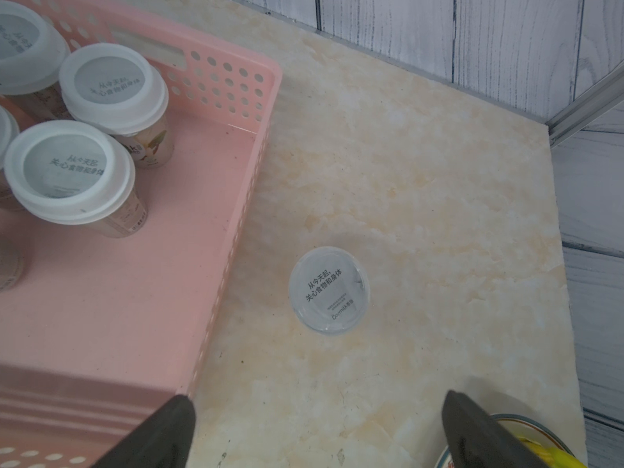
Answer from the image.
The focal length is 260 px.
For pixel <514, 208> versus the round translucent printed disc @ <330, 297>, the deeper object is pixel <514, 208>.
The actual distance between the round translucent printed disc @ <330, 297> and pixel <574, 61> is close to four hundred eighty-five millimetres.
The distance of pixel <32, 439> from pixel <276, 294> is about one hundred ninety-eight millimetres.
In camera coordinates, pixel <71, 256> has a depth of two hundred thirty-seven millimetres.
Pixel <383, 61> sits four hundred eleven millimetres from the camera.
For pixel <468, 54> versus pixel <32, 439>, the deeper object is pixel <468, 54>.
Pixel <468, 54> and pixel <514, 208> sit about two hundred twenty-three millimetres from each other.
